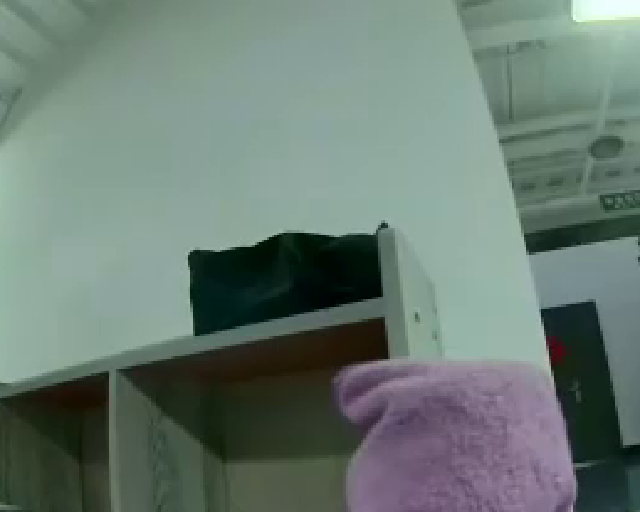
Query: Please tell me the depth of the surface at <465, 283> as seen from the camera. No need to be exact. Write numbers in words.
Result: thirteen inches
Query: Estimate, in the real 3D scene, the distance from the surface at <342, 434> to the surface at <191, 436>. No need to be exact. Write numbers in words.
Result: six inches
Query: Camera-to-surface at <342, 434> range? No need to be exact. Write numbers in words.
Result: thirteen inches
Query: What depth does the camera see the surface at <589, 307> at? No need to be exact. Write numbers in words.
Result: one hundred eleven inches
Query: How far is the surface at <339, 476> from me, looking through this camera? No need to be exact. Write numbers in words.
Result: twelve inches
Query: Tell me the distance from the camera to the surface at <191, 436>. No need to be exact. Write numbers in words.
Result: fourteen inches
